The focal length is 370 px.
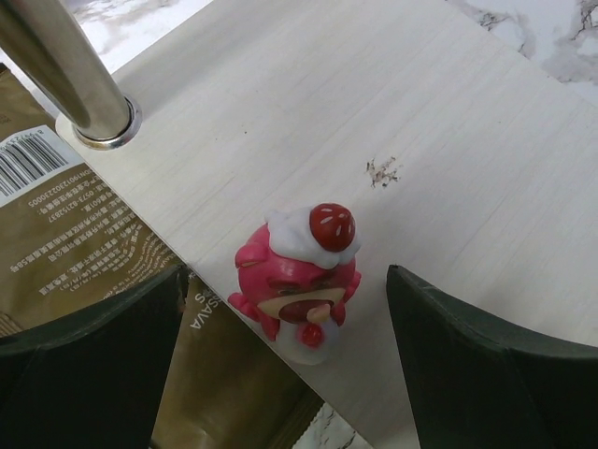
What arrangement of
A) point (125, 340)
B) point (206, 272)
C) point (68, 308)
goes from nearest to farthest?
point (125, 340) < point (206, 272) < point (68, 308)

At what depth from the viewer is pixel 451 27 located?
0.20 metres

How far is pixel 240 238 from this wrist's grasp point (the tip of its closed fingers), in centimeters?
2.6

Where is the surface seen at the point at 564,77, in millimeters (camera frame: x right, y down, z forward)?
(200, -115, 275)

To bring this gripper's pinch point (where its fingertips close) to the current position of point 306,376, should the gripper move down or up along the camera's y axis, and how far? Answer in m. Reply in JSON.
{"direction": "down", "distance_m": 0.039}

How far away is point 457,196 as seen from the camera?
169 mm

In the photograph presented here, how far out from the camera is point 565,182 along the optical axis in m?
0.17

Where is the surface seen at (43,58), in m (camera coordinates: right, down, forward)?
(-0.086, -0.057, 0.121)

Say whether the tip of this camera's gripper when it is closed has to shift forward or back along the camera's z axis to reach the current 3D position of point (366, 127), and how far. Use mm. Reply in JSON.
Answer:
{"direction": "forward", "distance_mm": 28}

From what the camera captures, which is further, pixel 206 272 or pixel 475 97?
pixel 475 97

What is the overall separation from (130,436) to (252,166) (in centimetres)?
11.2

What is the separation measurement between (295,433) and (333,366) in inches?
1.95

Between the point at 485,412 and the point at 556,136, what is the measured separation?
165 millimetres

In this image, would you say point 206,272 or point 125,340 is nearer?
point 125,340

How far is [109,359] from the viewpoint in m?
0.09

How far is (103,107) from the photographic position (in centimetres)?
15.0

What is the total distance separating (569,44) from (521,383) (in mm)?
332

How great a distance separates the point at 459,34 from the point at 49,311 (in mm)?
256

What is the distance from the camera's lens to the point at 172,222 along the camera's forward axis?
0.517 feet

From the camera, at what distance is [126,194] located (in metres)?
0.16

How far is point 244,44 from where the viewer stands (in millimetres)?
187

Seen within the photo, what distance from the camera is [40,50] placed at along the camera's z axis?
4.66 inches

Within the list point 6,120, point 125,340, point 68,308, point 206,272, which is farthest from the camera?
point 6,120

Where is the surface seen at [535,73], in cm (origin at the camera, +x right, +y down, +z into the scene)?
(12.5, -8.3, 19.3)

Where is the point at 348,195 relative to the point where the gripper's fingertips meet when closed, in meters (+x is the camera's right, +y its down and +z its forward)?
(0.027, -0.034, 0.017)

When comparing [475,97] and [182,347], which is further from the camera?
[475,97]

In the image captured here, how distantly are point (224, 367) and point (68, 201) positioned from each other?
0.12m
